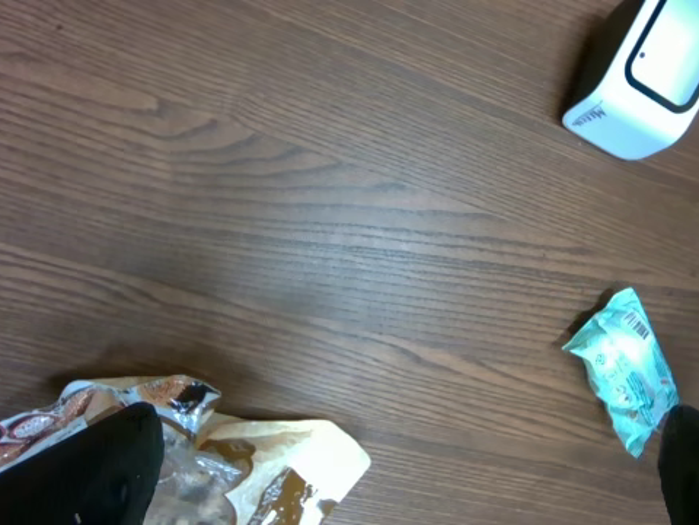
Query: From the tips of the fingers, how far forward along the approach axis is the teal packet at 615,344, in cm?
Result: Roughly 26.1 centimeters.
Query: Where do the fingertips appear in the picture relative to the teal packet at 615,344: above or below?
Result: The fingertips appear below the teal packet at 615,344 in the picture.
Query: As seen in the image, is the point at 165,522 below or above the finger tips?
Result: In the image, the point at 165,522 is below the finger tips.
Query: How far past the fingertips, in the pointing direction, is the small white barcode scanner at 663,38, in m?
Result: That'd be 0.332 meters.
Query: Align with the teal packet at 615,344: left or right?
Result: Easy: right.
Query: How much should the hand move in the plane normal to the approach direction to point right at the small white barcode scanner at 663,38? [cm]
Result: You'd move 19.8 centimeters right and 6.9 centimeters up.
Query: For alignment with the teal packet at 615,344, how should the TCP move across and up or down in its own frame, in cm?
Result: It's 17.8 centimeters right and 16.7 centimeters down.
